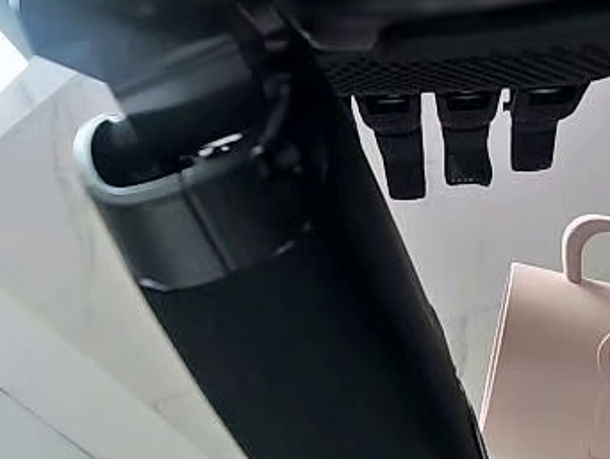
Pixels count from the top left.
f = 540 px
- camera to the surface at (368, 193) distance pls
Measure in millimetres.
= 71
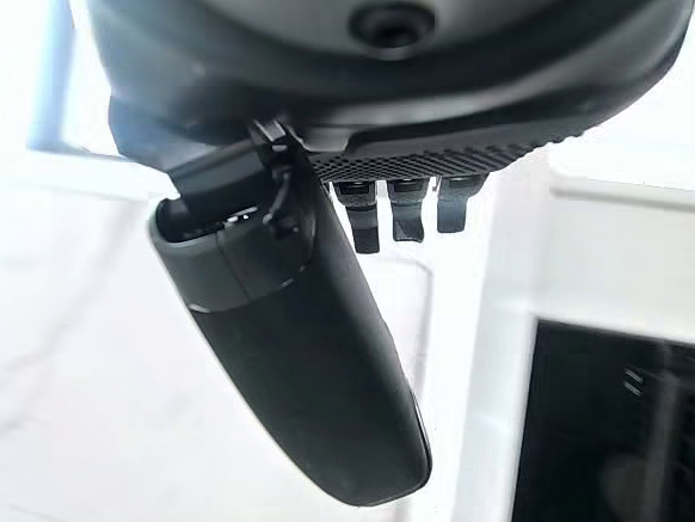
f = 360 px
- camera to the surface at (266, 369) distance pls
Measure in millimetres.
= 71
